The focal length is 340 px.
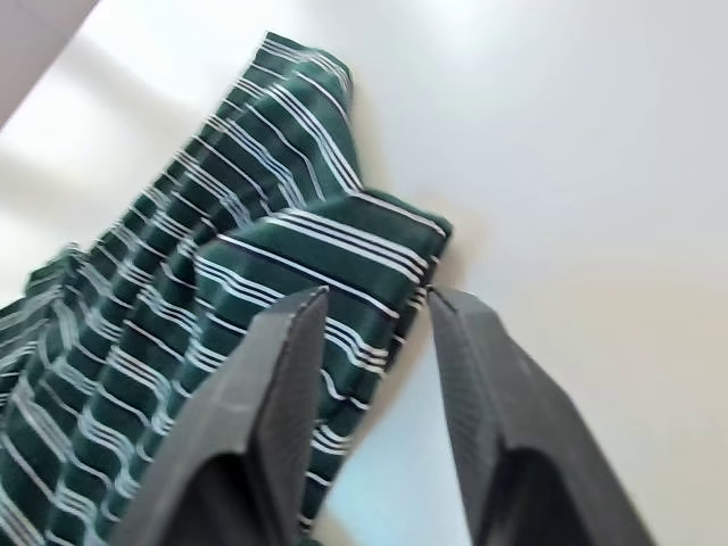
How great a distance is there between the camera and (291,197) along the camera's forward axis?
0.200 meters

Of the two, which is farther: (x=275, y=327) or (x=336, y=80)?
(x=336, y=80)

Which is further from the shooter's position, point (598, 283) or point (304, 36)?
point (304, 36)

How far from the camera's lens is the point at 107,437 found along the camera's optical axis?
195mm

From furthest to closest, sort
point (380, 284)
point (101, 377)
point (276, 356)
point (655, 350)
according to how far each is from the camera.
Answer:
point (101, 377) → point (380, 284) → point (655, 350) → point (276, 356)

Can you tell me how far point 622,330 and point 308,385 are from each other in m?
0.104

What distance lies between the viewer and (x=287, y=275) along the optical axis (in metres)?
0.159

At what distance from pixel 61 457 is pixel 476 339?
26.2 centimetres

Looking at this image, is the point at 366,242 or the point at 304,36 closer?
the point at 366,242

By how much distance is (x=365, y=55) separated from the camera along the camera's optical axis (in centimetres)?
22.2

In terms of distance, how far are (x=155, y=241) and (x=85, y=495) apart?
0.505ft

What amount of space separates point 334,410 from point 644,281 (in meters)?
0.122

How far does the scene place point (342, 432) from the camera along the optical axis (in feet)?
0.471

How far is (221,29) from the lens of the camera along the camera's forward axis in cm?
34.0

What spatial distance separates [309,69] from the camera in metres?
0.227

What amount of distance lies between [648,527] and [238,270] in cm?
17.7

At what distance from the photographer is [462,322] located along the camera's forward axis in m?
0.073

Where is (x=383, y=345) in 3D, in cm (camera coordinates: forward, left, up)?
(14.3, -0.7, -2.2)

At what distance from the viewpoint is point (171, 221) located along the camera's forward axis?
23.1 cm

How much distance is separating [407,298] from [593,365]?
6.9cm

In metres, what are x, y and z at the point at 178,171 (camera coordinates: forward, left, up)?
(0.270, 0.147, 0.094)

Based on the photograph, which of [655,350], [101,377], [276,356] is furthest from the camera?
[101,377]

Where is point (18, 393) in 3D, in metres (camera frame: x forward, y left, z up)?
(0.238, 0.243, -0.071)
